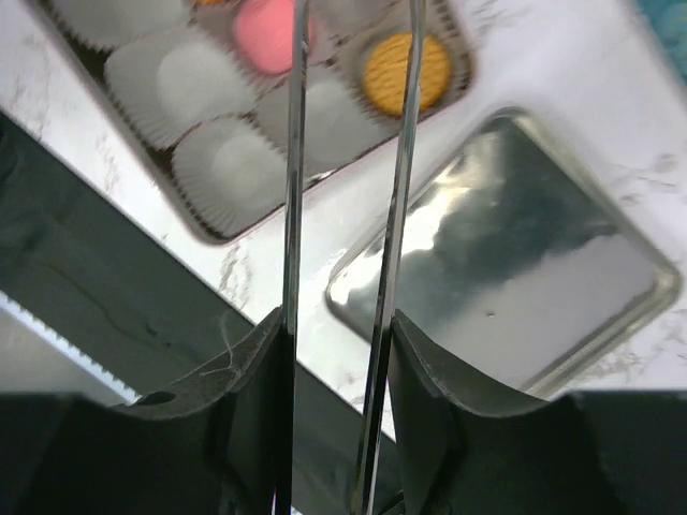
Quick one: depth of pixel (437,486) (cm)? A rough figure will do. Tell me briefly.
Roughly 7 centimetres.
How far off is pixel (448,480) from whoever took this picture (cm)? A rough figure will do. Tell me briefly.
Somewhere near 6 centimetres.
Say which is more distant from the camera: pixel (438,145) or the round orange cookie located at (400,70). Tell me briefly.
pixel (438,145)
